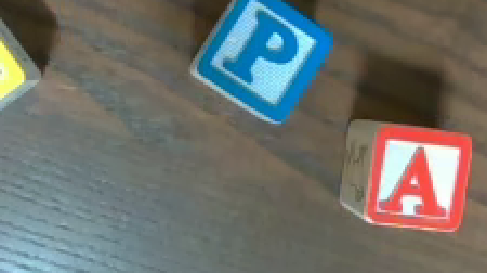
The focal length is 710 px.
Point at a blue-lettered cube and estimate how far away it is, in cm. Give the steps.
Location: (265, 50)
Edges: (232, 101), (293, 9)
Span in the image = √((293 - 232)² + (101 - 9)²) = 110 px
Real span ≈ 3.1 cm
Distance from the camera = focal length × real span / span in the image = 710 × 3.1 / 110 = 20.0 cm
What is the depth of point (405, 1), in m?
0.230
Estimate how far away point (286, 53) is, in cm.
19.9
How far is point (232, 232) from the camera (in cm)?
23.5
